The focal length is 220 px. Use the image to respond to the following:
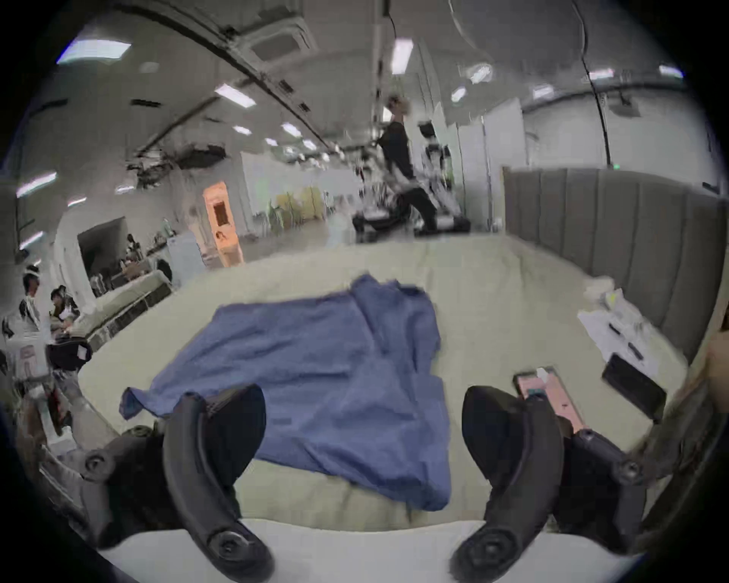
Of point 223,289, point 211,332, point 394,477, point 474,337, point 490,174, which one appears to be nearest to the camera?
point 394,477

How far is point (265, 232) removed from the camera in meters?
6.84

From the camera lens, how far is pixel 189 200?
551.0 cm

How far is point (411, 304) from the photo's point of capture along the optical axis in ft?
1.51

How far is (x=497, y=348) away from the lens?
1.059 ft

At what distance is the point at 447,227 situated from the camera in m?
2.31

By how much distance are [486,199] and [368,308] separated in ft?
11.12

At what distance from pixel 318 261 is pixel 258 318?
502 millimetres

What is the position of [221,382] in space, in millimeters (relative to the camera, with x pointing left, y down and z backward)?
(265, 168, -322)

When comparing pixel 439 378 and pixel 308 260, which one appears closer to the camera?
pixel 439 378

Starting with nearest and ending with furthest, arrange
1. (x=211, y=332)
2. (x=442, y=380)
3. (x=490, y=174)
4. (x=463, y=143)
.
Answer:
(x=442, y=380), (x=211, y=332), (x=490, y=174), (x=463, y=143)

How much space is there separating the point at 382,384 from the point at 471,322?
0.23 m

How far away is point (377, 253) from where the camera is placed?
0.94 meters

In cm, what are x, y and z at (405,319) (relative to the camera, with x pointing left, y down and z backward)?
(-8.0, 5.3, -41.7)

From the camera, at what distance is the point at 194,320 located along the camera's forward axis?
0.59m

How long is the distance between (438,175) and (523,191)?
1601 mm

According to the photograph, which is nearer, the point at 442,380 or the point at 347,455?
the point at 347,455

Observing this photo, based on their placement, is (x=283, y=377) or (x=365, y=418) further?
(x=283, y=377)

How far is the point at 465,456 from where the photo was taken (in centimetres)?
18.2

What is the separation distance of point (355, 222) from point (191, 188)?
22.164ft

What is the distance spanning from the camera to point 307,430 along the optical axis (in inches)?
9.47

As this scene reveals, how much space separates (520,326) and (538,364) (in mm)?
107

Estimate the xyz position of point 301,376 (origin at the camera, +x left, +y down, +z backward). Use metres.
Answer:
(0.103, 0.138, -0.327)
